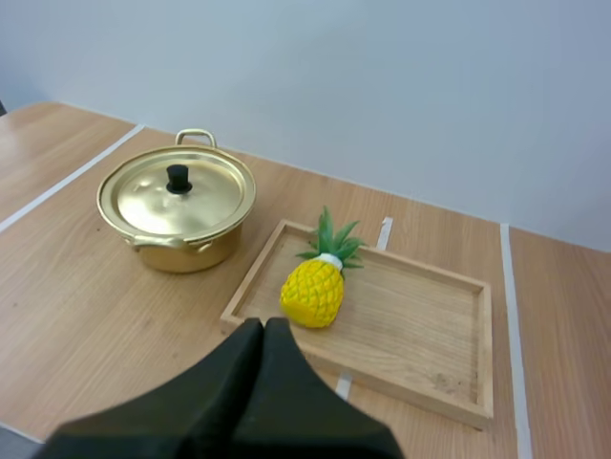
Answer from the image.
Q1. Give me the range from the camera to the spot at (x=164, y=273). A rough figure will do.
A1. 17 inches

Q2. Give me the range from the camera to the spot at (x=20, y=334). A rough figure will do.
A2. 14 inches

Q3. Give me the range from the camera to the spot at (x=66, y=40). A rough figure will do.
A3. 23 inches

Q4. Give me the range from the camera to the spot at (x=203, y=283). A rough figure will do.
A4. 17 inches

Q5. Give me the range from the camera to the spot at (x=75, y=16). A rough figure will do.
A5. 22 inches

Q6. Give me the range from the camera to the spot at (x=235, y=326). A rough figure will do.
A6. 14 inches

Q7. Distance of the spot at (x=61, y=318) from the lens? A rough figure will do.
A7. 15 inches

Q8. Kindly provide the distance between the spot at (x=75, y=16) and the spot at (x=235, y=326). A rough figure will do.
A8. 21 inches

